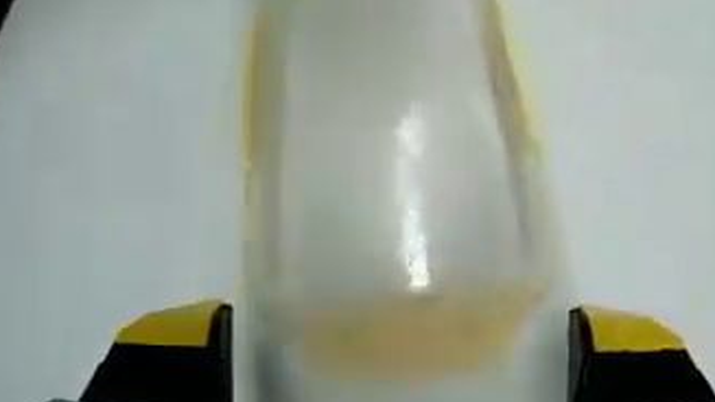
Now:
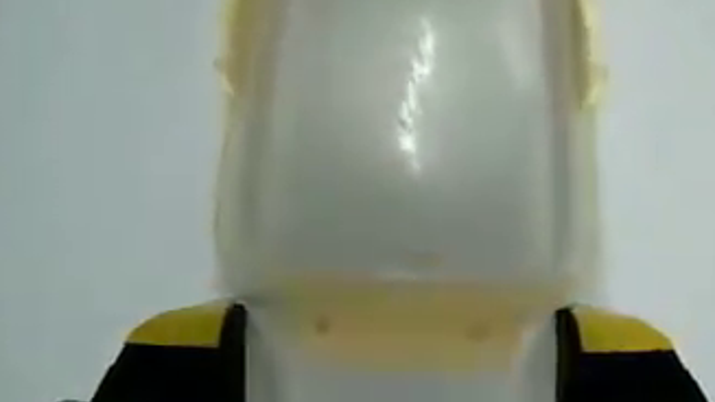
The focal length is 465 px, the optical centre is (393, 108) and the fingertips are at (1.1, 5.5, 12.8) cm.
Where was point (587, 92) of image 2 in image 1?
[526, 133]
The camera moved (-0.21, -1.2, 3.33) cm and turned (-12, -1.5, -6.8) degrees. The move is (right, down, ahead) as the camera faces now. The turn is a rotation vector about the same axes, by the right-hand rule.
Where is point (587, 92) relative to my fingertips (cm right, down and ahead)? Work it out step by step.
Same point in image 1: (526, 133)
Lens distortion: too large to triangulate
Depth ≈ 14.1 cm
Right of the camera ≈ 6.3 cm
Down from the camera ≈ -0.5 cm
Offset = (right, down, depth) - fingertips = (6.3, -0.5, 14.1) - (1.1, 5.5, 12.8) = (5.2, -6.0, 1.3) cm
Between the fingers? no
